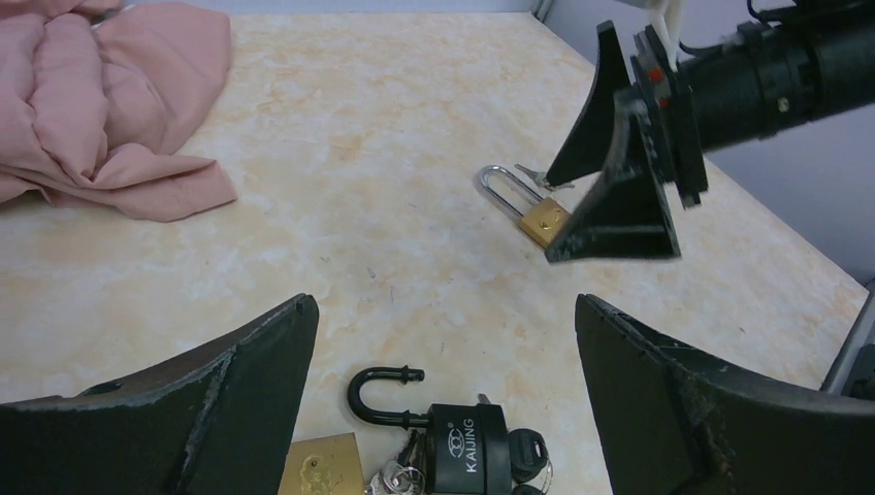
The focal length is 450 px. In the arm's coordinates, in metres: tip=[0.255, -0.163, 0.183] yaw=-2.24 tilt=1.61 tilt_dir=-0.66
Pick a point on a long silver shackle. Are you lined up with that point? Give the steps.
Long silver shackle: pixel (526, 205)
Where the gripper would land, going straight down: (366, 460)
Error right in the image ≈ 0.138 m
Error up in the image ≈ 0.266 m
Image right, in the arm's axes = (cos(yaw), sin(yaw)) = (cos(-2.24), sin(-2.24)) = (-0.620, -0.784)
Image up, in the arm's axes = (-sin(yaw), cos(yaw)) = (0.784, -0.620)
Move = error right × image right + error up × image up = 0.138 × (-0.620, -0.784) + 0.266 × (0.784, -0.620) = (0.123, -0.273) m
New position = tip + move = (0.255, -0.163) + (0.123, -0.273) = (0.378, -0.436) m
Distance to move = √(0.123² + (-0.273)²) = 0.299 m
Lined up (within 0.02 m)? 0.299 ≥ 0.02, so no
